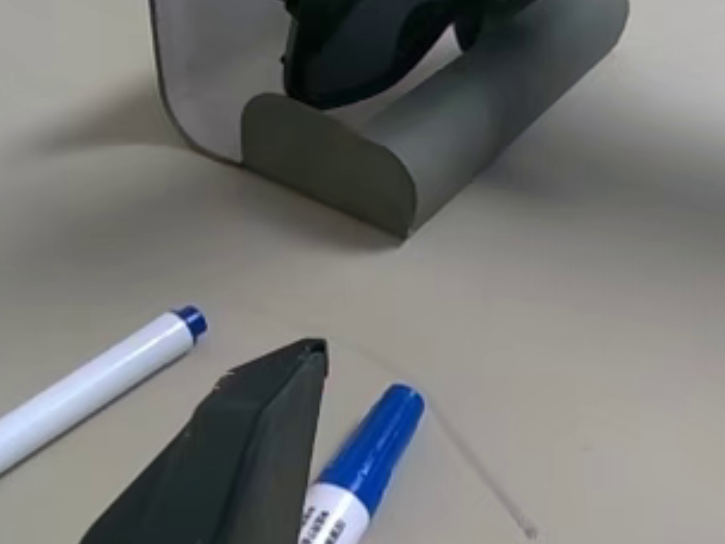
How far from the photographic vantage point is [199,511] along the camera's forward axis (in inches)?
3.64

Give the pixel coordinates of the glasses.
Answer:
[363, 3]

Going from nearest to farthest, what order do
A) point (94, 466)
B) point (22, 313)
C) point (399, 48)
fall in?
point (94, 466) < point (22, 313) < point (399, 48)

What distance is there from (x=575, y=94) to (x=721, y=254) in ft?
0.309

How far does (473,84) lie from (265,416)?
20.4 cm

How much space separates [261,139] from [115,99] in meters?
0.066

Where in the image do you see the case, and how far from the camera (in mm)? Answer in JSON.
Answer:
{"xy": [442, 132], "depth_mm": 274}

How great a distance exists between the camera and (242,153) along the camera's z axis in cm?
29.1

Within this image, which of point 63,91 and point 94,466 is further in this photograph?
point 63,91

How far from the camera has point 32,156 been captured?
0.298 meters

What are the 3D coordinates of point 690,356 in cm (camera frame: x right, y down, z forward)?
(8.8, 2.3, 24.2)

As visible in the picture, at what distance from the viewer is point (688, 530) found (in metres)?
0.201

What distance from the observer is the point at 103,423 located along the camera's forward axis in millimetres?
222

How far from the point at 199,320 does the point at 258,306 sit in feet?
0.064

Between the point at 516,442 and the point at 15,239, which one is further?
the point at 15,239

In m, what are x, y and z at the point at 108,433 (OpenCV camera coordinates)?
(-0.057, 0.037, 0.220)

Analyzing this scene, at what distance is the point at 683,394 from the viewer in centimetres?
23.2

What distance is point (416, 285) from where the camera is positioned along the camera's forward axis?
0.855 feet

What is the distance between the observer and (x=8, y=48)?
344 mm
